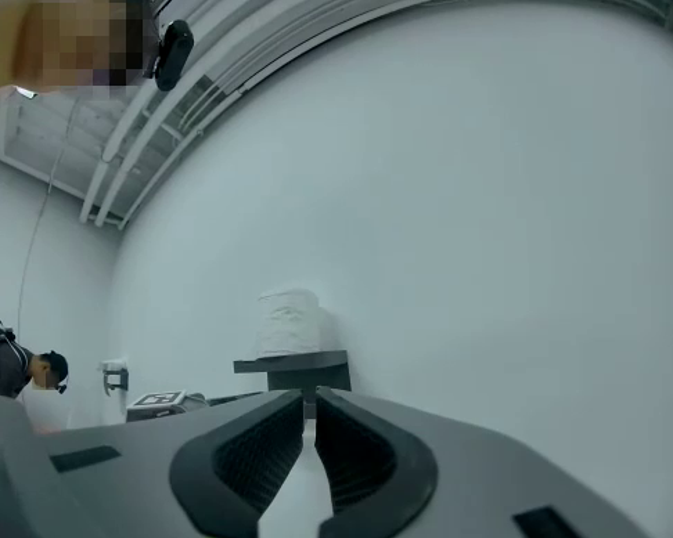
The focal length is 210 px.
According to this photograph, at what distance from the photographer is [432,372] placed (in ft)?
0.881

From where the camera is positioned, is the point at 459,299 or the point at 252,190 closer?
the point at 459,299

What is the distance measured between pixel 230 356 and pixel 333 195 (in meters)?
0.439

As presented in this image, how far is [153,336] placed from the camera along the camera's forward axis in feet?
2.036

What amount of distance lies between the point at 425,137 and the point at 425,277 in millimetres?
316

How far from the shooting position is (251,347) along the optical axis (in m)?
0.405

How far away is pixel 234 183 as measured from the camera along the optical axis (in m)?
0.684

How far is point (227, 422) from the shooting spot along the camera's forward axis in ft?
0.191

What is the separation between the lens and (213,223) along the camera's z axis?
25.56 inches

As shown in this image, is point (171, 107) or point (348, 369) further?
point (171, 107)

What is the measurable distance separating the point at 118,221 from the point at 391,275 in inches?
107.81

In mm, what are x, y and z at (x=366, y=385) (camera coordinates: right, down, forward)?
(50, 178, 296)

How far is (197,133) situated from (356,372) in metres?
1.627

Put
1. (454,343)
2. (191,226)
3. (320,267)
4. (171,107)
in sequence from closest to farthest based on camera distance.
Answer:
(454,343) → (320,267) → (191,226) → (171,107)

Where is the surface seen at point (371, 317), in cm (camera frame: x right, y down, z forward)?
(5.8, 7.8, 33.3)

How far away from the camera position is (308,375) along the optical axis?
33.1 centimetres

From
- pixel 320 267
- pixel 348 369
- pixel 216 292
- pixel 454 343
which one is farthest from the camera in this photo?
pixel 216 292

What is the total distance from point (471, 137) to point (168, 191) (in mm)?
1640

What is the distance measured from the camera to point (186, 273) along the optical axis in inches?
24.91

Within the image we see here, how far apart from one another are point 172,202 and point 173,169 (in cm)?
58.3

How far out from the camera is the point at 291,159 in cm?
57.7

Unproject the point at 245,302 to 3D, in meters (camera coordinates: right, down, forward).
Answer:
(-0.213, 0.078, 0.457)

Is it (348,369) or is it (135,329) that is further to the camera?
(135,329)
